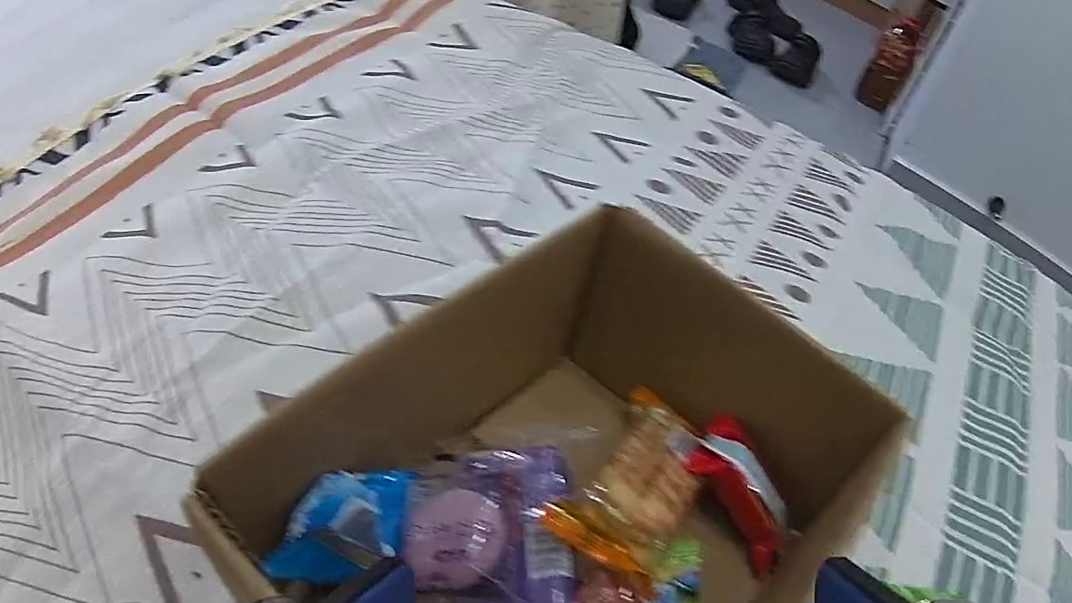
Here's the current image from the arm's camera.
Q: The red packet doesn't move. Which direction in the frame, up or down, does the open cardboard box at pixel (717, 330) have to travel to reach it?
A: Down.
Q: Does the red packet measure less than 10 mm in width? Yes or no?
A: No.
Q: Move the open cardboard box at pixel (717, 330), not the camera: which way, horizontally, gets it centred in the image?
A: Left.
